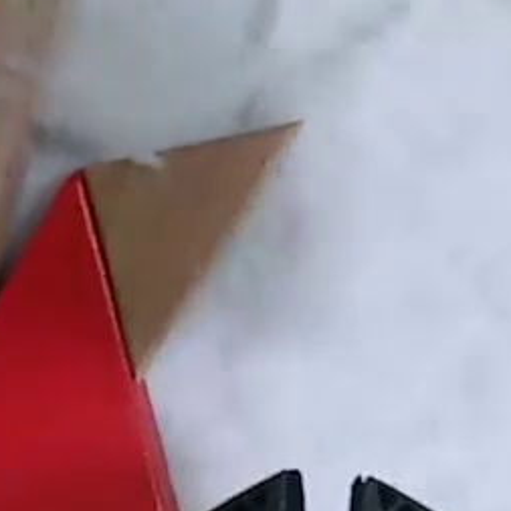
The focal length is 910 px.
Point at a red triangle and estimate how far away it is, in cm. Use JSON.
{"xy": [31, 487], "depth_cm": 15.2}
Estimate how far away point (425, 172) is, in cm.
14.7
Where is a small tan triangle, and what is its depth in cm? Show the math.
Location: (164, 219)
Edges: (92, 168), (219, 250)
Apparent size = √((219 − 92)² + (250 − 168)²) = 151 px
Physical size ≈ 2.3 cm
Depth = focal length × physical size / apparent size = 910 × 2.3 / 151 = 13.9 cm
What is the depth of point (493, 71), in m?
0.14
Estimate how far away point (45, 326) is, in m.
0.14
